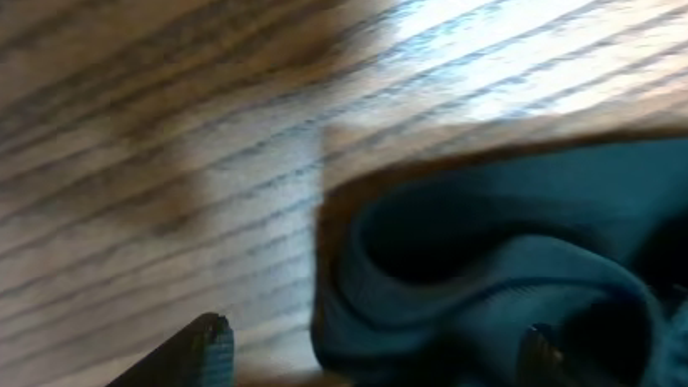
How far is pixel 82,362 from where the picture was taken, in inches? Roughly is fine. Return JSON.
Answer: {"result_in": 5}
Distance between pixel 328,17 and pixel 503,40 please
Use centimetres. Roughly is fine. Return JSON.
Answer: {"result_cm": 3}
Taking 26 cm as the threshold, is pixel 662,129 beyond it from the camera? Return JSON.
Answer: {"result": false}
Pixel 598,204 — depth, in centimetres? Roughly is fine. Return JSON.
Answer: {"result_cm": 11}
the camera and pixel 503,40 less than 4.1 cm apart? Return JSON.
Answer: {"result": false}
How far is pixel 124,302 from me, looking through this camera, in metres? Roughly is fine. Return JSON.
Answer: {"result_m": 0.12}
